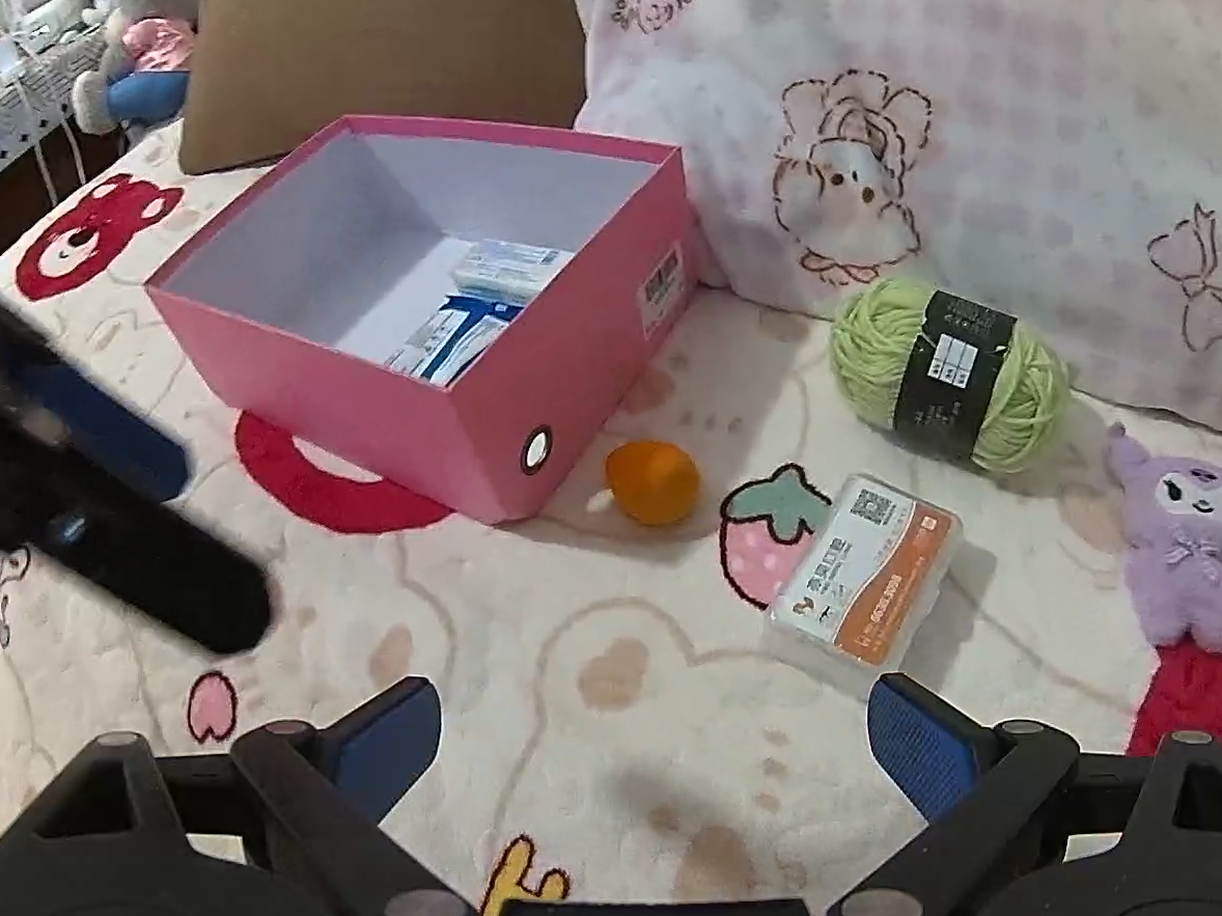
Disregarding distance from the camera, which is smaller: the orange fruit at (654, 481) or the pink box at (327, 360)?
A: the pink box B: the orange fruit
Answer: B: the orange fruit
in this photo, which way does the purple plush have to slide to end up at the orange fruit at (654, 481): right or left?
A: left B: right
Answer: A: left
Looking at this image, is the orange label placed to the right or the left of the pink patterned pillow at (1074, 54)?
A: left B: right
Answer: A: left
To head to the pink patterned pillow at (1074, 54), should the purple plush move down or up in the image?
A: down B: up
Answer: B: up
